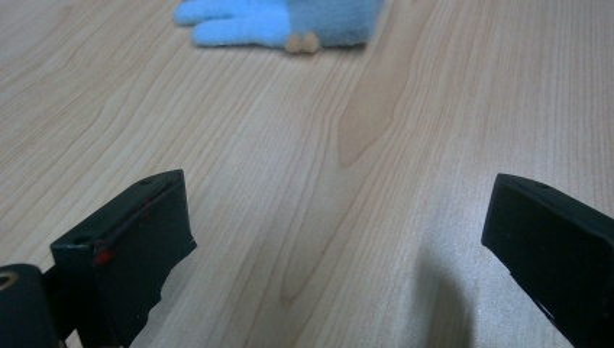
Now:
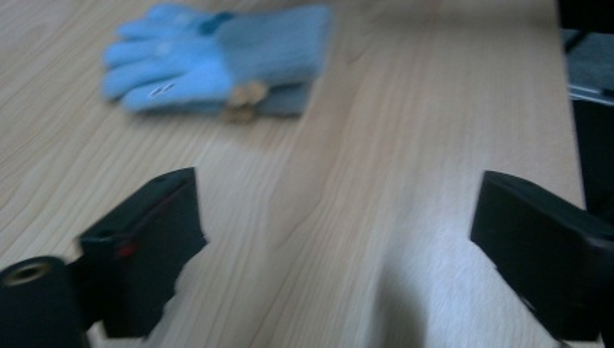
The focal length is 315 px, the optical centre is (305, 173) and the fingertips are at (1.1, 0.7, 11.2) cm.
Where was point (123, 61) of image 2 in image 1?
[194, 0]
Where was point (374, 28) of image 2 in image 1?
out of view
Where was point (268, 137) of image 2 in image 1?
[333, 70]
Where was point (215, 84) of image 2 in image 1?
[274, 30]
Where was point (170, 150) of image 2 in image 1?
[238, 79]
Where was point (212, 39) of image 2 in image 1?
out of view
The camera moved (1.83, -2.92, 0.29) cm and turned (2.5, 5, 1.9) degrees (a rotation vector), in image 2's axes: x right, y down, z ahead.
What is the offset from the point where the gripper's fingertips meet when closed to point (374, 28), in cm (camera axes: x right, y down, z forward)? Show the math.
In image 1: out of view, so can't triangulate
Estimated depth ≈ 21.7 cm
Right of the camera = (x − centre x) × depth / focal length = (374 − 305) × 21.7 / 315 = 4.8 cm
Down from the camera = (y − centre y) × depth / focal length = (28 − 173) × 21.7 / 315 = -10.0 cm
Offset = (right, down, depth) − fingertips = (4.8, -10.0, 21.7) − (1.1, 0.7, 11.2) = (3.7, -10.7, 10.5) cm
Would closing now pinch that exact spot? no
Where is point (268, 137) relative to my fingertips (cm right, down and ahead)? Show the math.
In image 1: (333, 70)
Lens distortion: small
With the camera's turn undone = (333, 70) rotated by (-2.5, -5, -1.9) degrees = (302, 85)
Parallax in y = 85 − 137 = -52 px
Pixels from centre = 85 − 173 = -88 px
Depth = (focal length × move down − pixels from centre × move ahead) / parallax = (315 × (-2.92) − (-88) × 0.29) / (-52) = (-919.8 − (-25.52)) / (-52) = -894.28 / (-52) = 17.2 cm
Right of the camera = (x − centre x) × depth / focal length = (268 − 305) × 17.2 / 315 = -2.0 cm
Down from the camera = (y − centre y) × depth / focal length = (137 − 173) × 17.2 / 315 = -2.0 cm
Offset = (right, down, depth) − fingertips = (-2.0, -2.0, 17.2) − (1.1, 0.7, 11.2) = (-3.1, -2.7, 6.0) cm
Would closing now pinch that exact spot? no
